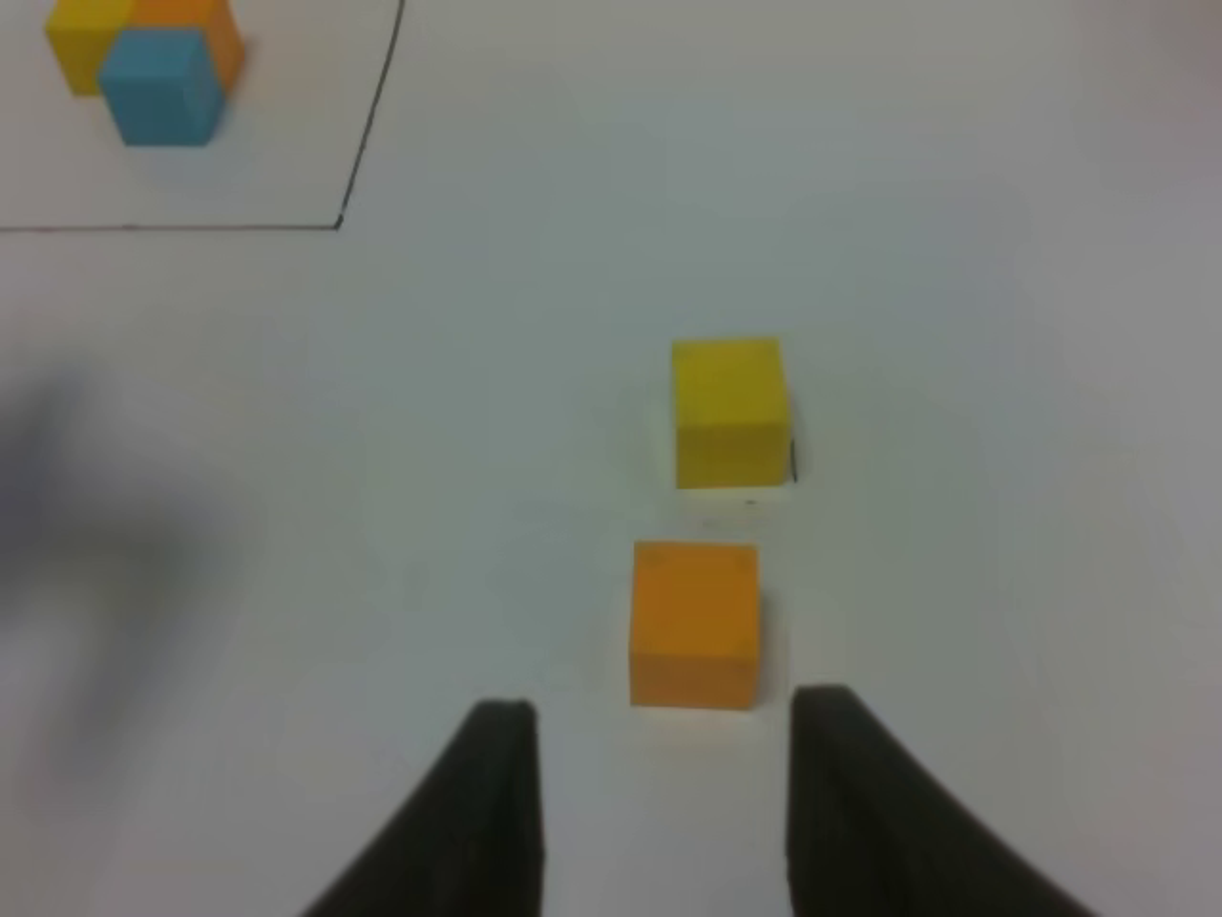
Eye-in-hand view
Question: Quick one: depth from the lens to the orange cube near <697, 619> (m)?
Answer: I'd say 0.360 m.

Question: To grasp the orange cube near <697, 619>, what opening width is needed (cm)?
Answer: Around 3.9 cm, I'd say.

